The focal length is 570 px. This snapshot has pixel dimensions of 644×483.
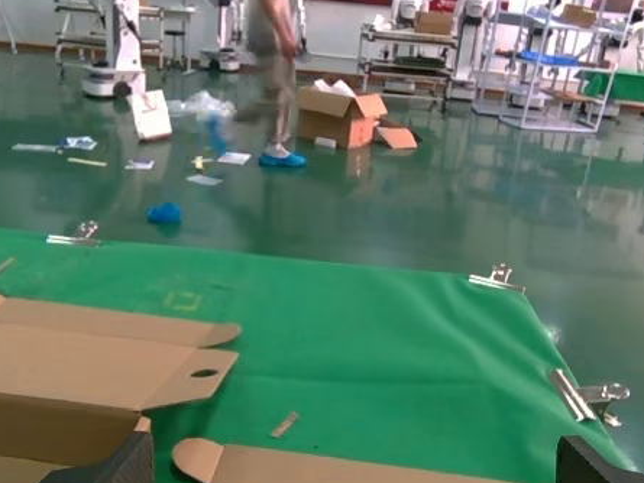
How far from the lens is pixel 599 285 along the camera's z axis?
2609mm

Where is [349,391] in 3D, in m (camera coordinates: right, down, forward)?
(0.026, 0.142, 0.551)

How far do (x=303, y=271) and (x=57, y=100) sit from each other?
15.858 feet

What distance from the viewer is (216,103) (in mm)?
4927

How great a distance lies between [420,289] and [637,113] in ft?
21.980

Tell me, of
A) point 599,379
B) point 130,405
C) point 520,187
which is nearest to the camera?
point 130,405

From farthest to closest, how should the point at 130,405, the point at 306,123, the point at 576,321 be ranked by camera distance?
the point at 306,123 → the point at 576,321 → the point at 130,405

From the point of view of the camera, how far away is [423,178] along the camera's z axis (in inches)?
154.45

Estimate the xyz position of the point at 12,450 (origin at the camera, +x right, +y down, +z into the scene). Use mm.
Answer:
(-236, 159, 438)

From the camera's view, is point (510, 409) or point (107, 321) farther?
point (107, 321)

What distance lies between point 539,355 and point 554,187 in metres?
3.705

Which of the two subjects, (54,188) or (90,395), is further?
(54,188)

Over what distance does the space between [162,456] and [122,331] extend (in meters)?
0.195

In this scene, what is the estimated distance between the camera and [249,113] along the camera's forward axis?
193.52 inches

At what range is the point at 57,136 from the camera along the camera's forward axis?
3.872m

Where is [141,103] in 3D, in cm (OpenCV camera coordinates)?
(-128.7, -98.4, 397.2)

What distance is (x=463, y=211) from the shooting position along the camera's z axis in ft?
11.149

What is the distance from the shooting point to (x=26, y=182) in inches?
119.88

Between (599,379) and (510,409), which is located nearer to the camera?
(510,409)

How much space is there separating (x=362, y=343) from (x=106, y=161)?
3.258 metres

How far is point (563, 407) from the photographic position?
0.553 m

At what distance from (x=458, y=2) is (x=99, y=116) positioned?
13.036ft

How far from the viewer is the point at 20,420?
0.430m
